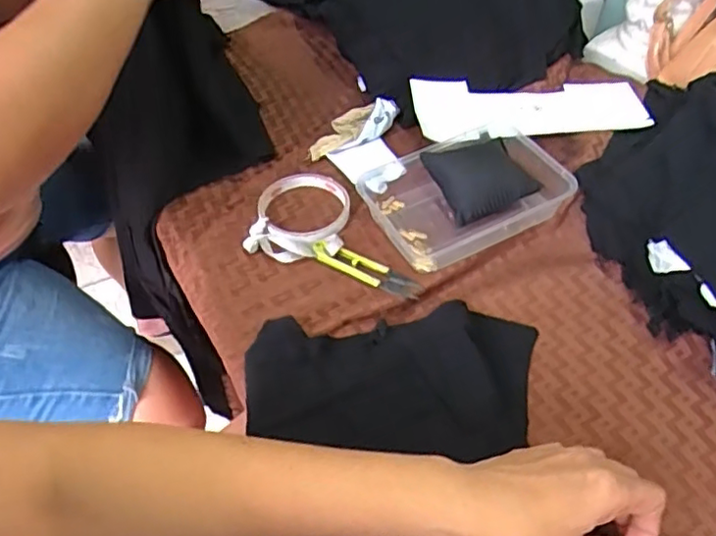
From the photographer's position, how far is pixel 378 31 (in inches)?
28.22

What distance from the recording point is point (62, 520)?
0.303 metres

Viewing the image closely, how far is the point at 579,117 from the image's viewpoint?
65.3 cm

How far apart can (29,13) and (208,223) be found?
21.7 cm

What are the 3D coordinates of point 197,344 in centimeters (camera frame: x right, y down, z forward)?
(-18.6, 8.8, 73.4)

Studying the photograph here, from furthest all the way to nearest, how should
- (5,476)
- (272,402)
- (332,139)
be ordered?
(332,139) → (272,402) → (5,476)

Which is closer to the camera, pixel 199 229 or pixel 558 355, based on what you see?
pixel 558 355

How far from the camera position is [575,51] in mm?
752

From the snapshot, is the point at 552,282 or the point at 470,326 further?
the point at 552,282

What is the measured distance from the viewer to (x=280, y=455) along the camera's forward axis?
0.337 metres

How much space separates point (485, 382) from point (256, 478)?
0.200 metres

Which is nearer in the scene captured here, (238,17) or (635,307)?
(635,307)

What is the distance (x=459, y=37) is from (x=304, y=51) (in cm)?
20.7

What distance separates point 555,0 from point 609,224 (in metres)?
0.317

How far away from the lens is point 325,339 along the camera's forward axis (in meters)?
0.496

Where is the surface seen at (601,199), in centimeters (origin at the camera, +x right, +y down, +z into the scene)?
(22.2, -6.2, 57.2)

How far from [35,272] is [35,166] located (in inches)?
13.45

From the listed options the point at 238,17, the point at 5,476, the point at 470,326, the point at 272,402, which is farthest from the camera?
the point at 238,17

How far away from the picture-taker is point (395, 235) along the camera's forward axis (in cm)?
56.2

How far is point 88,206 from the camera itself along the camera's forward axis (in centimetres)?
87.2

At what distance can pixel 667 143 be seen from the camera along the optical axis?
542 mm

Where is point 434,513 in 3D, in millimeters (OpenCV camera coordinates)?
(40, 126, 322)

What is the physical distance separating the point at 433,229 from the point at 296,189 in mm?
137
